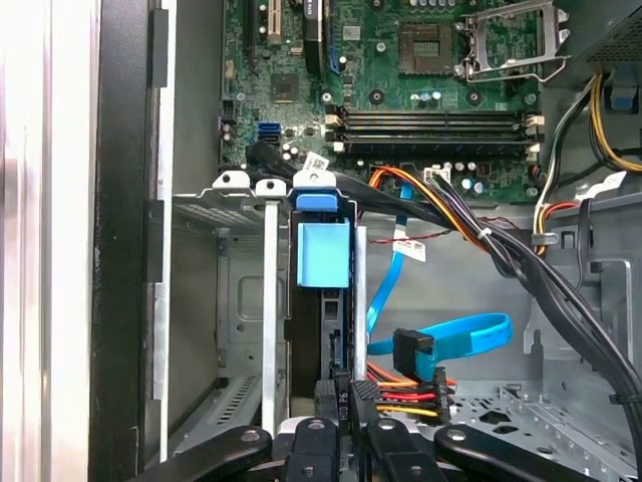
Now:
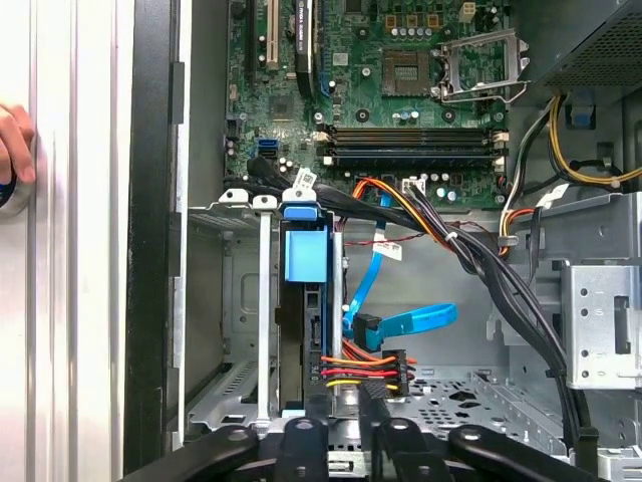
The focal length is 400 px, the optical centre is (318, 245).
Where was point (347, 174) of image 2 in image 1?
[360, 162]
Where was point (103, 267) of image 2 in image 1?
[81, 269]
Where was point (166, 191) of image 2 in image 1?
[144, 173]
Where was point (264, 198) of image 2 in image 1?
[270, 183]
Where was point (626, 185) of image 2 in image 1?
out of view
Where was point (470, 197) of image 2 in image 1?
[499, 189]
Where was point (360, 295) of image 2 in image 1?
[378, 302]
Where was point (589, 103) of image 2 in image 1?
[632, 84]
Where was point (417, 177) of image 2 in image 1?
[441, 166]
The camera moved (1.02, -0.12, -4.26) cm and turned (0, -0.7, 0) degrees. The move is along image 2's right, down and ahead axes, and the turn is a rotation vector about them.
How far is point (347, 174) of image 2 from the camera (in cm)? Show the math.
Match in image 1: (360, 162)
Lens distortion: small
With the camera's turn undone = (360, 162) rotated by (0, 0.7, 0) degrees = (365, 162)
Shift in x = 365 - 347 = 18 px
Pixels from centre = 365 - 318 = 47 px
Depth = (focal length · move right - pixels from centre · move ahead) / shift = (400 · 1.02 - 47 · (-4.26)) / 18 = (408 - (-200.22)) / 18 = 608.22 / 18 = 33.8 cm
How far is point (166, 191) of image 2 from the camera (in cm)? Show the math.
Match in image 1: (144, 173)
Lens distortion: small
With the camera's turn undone = (144, 173) rotated by (0, 0.7, 0) degrees = (150, 173)
Shift in y = 173 - 191 = -18 px
Pixels from centre = 173 - 245 = -72 px
Depth = (focal length · move down - pixels from centre · move ahead) / shift = (400 · (-0.12) - (-72) · (-4.26)) / (-18) = (-48 - 306.72) / (-18) = -354.72 / (-18) = 19.7 cm
